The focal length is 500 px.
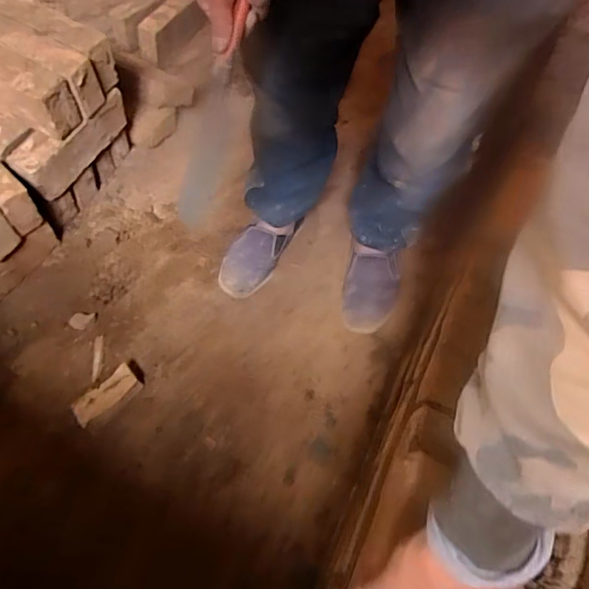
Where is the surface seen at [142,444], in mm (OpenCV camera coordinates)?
(-260, 249, 879)

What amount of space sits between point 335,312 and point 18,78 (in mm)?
708

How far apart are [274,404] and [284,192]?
38.3 centimetres

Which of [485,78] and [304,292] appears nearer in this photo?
[485,78]

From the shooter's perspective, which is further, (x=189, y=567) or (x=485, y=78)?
(x=189, y=567)

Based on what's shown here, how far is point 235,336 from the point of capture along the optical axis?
96.6 centimetres

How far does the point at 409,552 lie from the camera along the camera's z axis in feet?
1.241

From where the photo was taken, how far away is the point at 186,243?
3.572 ft

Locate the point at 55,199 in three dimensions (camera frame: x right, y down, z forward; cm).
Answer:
(-48.0, -19.3, 96.9)

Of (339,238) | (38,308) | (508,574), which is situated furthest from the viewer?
(339,238)

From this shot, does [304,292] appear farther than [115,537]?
Yes

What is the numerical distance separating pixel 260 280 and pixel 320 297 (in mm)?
129

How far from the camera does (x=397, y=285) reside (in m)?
0.984

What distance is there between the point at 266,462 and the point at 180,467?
0.143 m

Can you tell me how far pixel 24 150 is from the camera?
868 mm

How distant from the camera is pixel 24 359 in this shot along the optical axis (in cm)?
91.7

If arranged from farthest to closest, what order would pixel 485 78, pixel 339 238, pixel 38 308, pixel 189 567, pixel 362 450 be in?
pixel 339 238, pixel 38 308, pixel 362 450, pixel 189 567, pixel 485 78

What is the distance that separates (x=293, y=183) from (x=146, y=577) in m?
0.672

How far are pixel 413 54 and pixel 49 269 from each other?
841 millimetres

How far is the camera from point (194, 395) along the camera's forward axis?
0.918 metres

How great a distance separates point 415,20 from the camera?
1.679 ft

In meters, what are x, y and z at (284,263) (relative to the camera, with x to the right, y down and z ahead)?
(-0.022, -0.069, 1.042)

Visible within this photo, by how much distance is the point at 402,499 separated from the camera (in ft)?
1.494
